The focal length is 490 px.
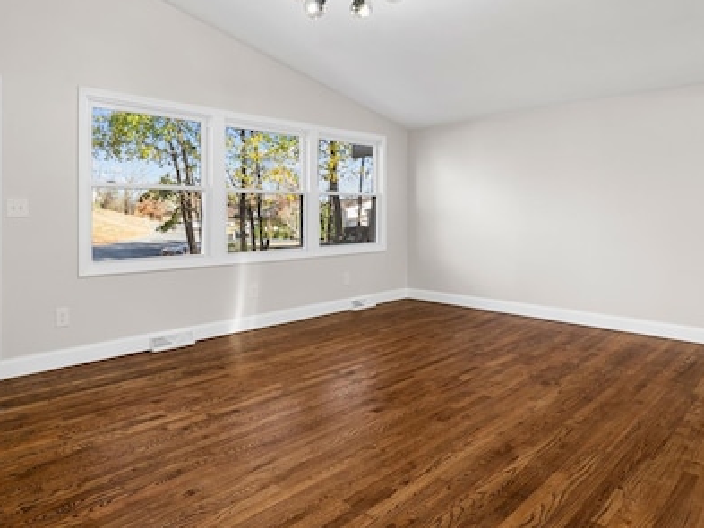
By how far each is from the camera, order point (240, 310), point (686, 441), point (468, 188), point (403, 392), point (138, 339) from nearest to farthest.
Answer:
point (686, 441) < point (403, 392) < point (138, 339) < point (240, 310) < point (468, 188)

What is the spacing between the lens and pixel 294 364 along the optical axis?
387 centimetres

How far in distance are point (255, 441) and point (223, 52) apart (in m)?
3.59

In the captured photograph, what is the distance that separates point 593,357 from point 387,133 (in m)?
3.63

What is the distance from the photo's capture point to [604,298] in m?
5.25

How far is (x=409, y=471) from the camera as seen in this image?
7.72 feet

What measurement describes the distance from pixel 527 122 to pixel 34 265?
508cm

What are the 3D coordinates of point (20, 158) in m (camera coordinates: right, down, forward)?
(-2.44, -0.78, 3.38)

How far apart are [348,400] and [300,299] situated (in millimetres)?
2374

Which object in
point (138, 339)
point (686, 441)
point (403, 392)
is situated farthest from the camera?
point (138, 339)

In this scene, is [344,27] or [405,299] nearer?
[344,27]

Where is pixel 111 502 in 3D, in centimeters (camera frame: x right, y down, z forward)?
(-99, 97, 203)

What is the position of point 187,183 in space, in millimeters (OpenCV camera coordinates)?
(-1560, -767, 4465)

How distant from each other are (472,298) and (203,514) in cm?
477

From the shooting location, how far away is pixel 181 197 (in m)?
4.46

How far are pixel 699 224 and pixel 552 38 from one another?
2.19 meters

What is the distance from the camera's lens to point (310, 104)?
5382 mm

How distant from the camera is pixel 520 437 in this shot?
2725 millimetres

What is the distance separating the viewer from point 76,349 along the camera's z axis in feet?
12.3

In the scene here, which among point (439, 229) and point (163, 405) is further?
point (439, 229)

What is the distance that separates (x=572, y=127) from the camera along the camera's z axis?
5.28 metres

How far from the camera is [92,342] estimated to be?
3841 mm

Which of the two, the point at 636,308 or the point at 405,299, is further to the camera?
the point at 405,299
